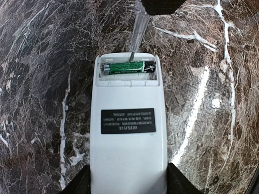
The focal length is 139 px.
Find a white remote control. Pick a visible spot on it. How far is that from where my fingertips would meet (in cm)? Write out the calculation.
Where the fingertips would meet: pixel (129, 170), depth ≈ 9.2 cm
White remote control: pixel (128, 154), depth ≈ 8.4 cm
Forward = object depth - fingertip depth = 8.4 - 9.2 = -0.8 cm
Right of the fingertips ≈ -0.1 cm
Down from the fingertips ≈ -1.8 cm
Distance = √(forward² + right² + down²) = √((-0.8)² + (-0.1)² + (-1.8)²) = 2.0 cm
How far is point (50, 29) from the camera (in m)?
0.14
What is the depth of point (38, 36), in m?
0.14
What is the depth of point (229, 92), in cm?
11.5
